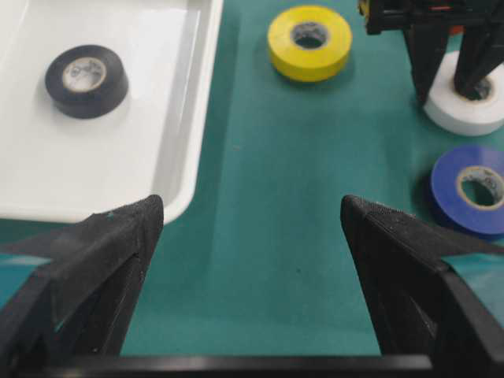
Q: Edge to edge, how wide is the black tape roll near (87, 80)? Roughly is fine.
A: Width-wise, the black tape roll near (87, 80) comes in at 0.06 m.
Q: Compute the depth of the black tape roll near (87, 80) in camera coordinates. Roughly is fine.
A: The distance from the camera to the black tape roll near (87, 80) is 0.45 m.
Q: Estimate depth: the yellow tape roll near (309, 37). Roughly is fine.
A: The yellow tape roll near (309, 37) appears at a camera distance of 0.47 m.
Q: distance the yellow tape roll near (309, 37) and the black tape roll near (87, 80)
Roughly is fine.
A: The straight-line distance between the yellow tape roll near (309, 37) and the black tape roll near (87, 80) is 0.21 m.
